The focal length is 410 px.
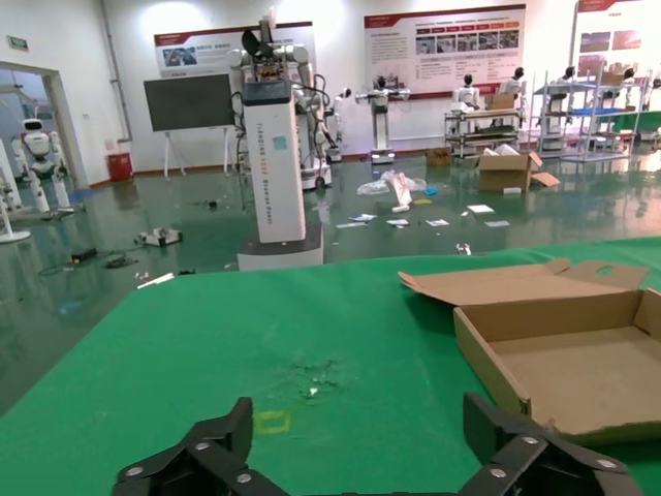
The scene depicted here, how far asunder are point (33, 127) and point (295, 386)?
210.47 inches

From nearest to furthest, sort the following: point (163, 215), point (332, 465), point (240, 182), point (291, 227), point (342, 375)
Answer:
1. point (332, 465)
2. point (342, 375)
3. point (291, 227)
4. point (163, 215)
5. point (240, 182)

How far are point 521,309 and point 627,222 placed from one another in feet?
11.159

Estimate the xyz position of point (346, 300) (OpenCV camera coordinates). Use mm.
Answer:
(31, 90, 679)

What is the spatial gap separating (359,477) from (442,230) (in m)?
3.106

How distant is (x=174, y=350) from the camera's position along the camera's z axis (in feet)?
1.881

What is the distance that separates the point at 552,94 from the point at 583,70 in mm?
1059

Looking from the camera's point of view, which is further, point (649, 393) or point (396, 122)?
point (396, 122)

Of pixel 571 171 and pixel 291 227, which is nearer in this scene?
pixel 291 227

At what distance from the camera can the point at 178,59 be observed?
20.498ft

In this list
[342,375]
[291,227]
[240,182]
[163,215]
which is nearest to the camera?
[342,375]

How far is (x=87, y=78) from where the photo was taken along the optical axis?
5.977 metres

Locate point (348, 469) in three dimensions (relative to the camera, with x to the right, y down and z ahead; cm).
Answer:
(1.9, 20.1, 36.3)

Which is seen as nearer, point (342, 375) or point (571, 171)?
point (342, 375)

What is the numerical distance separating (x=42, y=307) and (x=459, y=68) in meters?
6.211

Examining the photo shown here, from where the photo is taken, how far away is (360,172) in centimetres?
567.3

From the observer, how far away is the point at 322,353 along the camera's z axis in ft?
1.771

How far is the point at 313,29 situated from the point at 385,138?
198.8 centimetres

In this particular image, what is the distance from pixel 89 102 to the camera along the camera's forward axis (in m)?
6.042

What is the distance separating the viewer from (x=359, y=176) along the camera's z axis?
5.397 metres

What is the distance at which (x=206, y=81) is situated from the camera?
6039 millimetres

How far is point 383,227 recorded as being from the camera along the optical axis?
11.419 ft

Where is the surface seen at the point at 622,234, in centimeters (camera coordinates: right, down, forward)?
(218.0, -8.8, 296.7)
